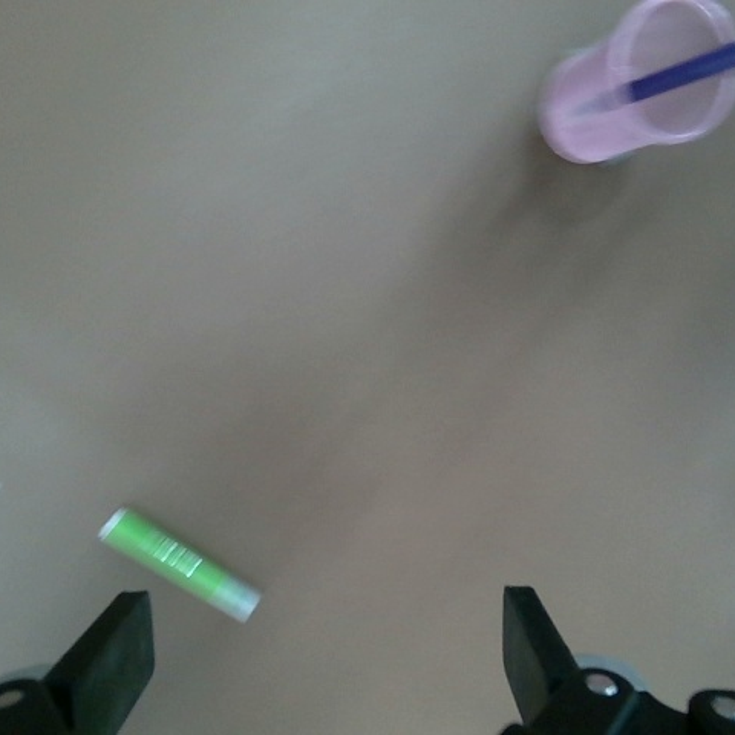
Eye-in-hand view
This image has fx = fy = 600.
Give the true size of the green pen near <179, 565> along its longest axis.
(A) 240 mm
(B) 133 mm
B
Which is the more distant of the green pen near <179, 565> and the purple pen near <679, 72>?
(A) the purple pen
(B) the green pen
B
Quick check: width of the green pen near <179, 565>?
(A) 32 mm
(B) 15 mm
A
